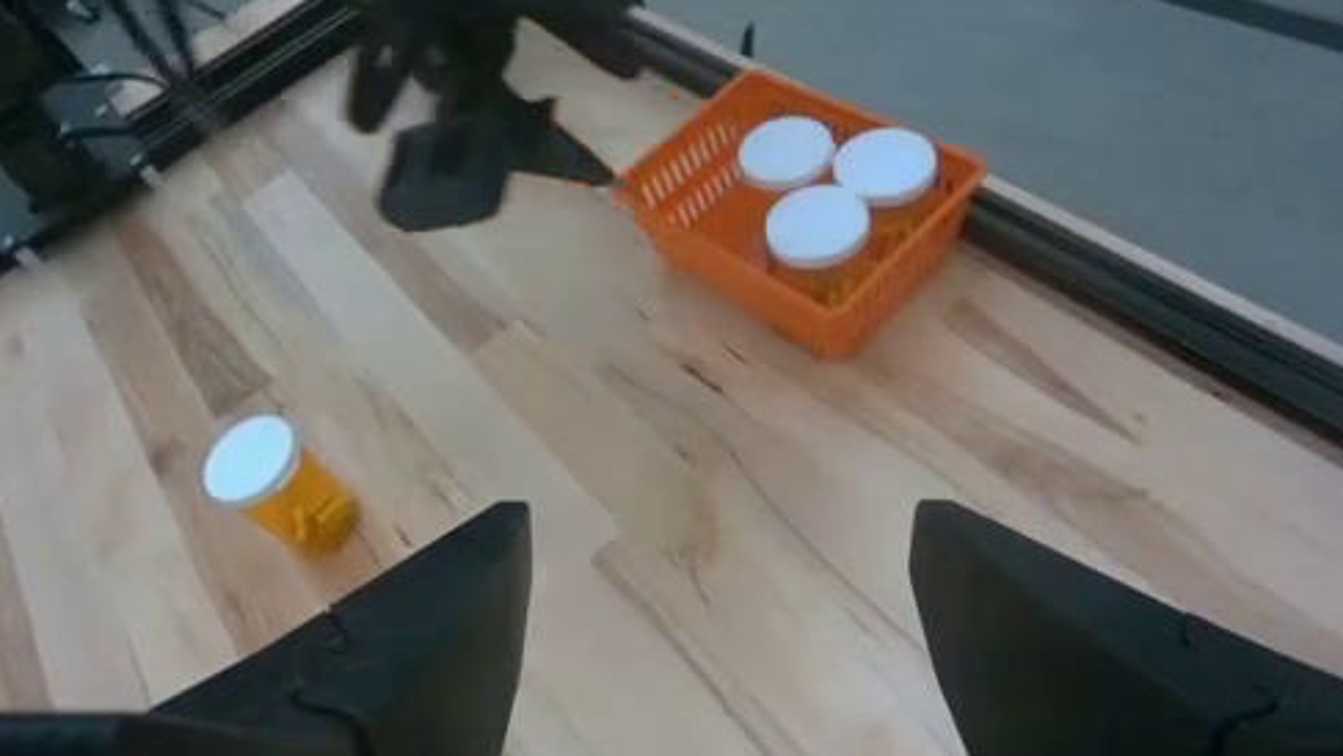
Hey, how wide's the white cap seen at (814, 227)?
Answer: The white cap seen at (814, 227): about 43 millimetres.
I'd like to know which is nearer the camera: the white cap seen at (814, 227) or the orange basket seen at (685, 194).
Answer: I'd say the white cap.
Judging from the image, how far is the orange basket seen at (685, 194) from the white cap seen at (814, 227)?
Answer: 113 millimetres
